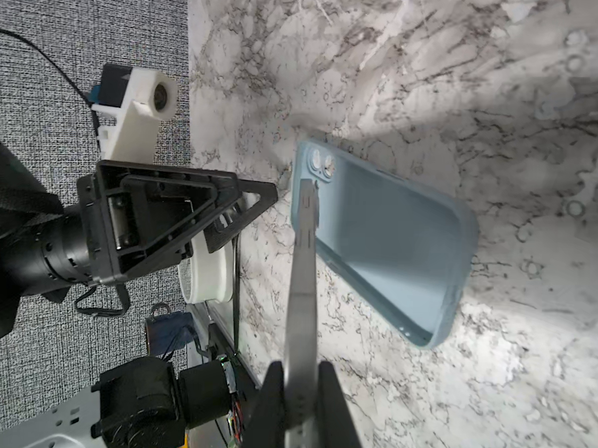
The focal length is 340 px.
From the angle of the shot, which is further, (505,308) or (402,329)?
(402,329)

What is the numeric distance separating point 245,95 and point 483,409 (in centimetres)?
33.3

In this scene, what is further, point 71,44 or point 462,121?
point 71,44

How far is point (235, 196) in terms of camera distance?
19.8cm

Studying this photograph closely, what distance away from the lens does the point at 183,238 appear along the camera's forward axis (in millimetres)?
198

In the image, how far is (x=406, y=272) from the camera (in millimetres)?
188

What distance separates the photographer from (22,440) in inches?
13.84

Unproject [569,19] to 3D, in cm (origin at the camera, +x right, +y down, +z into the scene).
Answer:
(9.5, -6.7, 11.0)

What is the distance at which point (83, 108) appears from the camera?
1.936 ft

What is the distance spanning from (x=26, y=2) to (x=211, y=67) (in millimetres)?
346

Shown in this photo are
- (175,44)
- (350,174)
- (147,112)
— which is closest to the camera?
(350,174)

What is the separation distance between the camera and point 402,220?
18.6 centimetres

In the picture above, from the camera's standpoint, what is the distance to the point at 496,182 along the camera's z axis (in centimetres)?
13.9

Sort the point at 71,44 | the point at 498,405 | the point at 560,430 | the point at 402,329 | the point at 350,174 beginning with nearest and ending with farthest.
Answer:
the point at 560,430 < the point at 498,405 < the point at 402,329 < the point at 350,174 < the point at 71,44

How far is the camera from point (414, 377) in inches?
7.58

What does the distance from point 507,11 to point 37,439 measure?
490 mm

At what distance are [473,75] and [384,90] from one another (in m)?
0.055

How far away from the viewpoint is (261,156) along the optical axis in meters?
0.345

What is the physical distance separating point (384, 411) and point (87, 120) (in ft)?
2.110

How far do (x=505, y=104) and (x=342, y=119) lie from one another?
10.9 cm

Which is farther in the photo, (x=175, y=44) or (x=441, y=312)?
(x=175, y=44)

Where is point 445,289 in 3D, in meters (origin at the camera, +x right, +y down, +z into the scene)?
(0.070, 0.029, 0.164)

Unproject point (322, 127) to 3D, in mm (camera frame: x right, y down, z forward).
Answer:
(17, -69, 245)
